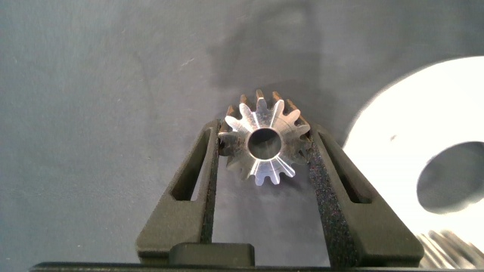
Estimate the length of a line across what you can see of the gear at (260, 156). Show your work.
Physical span ≈ 4.0 cm
Opposite edges: (257, 184), (267, 105)
Span in the image = sqrt((267 - 257)^2 + (184 - 105)^2) = 80 px
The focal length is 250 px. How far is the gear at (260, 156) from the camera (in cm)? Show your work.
Distance = focal length * physical span / span in the image = 250 * 4.0 / 80 = 12.5 cm
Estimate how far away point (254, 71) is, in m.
0.137
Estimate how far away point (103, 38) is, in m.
0.137
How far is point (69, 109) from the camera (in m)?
0.151
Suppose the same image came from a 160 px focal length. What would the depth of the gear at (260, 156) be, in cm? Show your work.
Distance = focal length * physical span / span in the image = 160 * 4.0 / 80 = 8.0 cm
